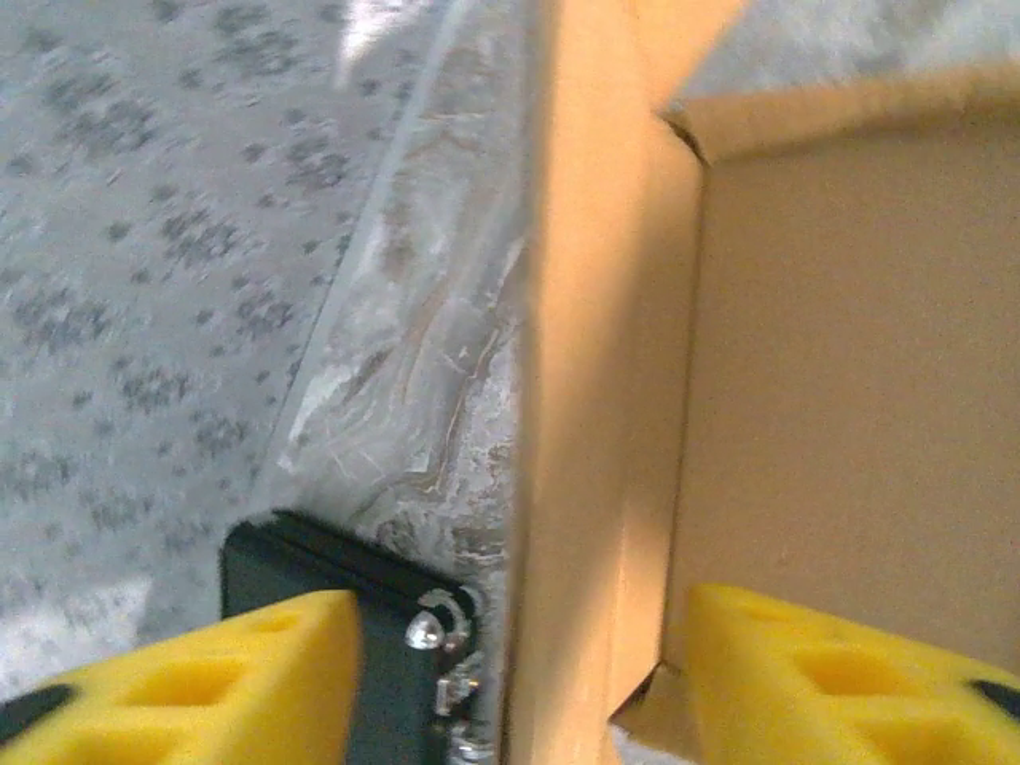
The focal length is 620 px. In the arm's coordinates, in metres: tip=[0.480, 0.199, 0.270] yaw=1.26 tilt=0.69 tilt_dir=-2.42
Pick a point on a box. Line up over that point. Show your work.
Box: at (773, 370)
Spot straight below the gripper: (808, 412)
Error right in the picture ≈ -0.014 m
Error up in the picture ≈ 0.018 m
Picture right, in the arm's axes = (cos(yaw), sin(yaw)) = (cos(1.26), sin(1.26)) = (0.306, 0.952)
Picture up, in the arm's axes = (-sin(yaw), cos(yaw)) = (-0.952, 0.306)
Move = error right * picture right + error up * picture up = -0.014 * (0.306, 0.952) + 0.018 * (-0.952, 0.306) = (-0.021, -0.008) m
Goal = tip + move = (0.480, 0.199) + (-0.021, -0.008) = (0.459, 0.191) m
Length of the move = sqrt((-0.021)^2 + (-0.008)^2) = 0.022 m
Already lined up (within 0.02 m)? 0.022 >= 0.02, so no
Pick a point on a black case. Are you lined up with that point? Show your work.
Black case: at (416, 692)
Spot straight below the gripper: (808, 412)
Error right in the picture ≈ -0.200 m
Error up in the picture ≈ -0.176 m
Picture right, in the arm's axes = (cos(yaw), sin(yaw)) = (cos(1.26), sin(1.26)) = (0.306, 0.952)
Picture up, in the arm's axes = (-sin(yaw), cos(yaw)) = (-0.952, 0.306)
Move = error right * picture right + error up * picture up = -0.200 * (0.306, 0.952) + (-0.176) * (-0.952, 0.306) = (0.106, -0.244) m
Goal = tip + move = (0.480, 0.199) + (0.106, -0.244) = (0.586, -0.045) m
Length of the move = sqrt(0.106^2 + (-0.244)^2) = 0.266 m
Lined up (within 0.02 m)? 0.266 >= 0.02, so no
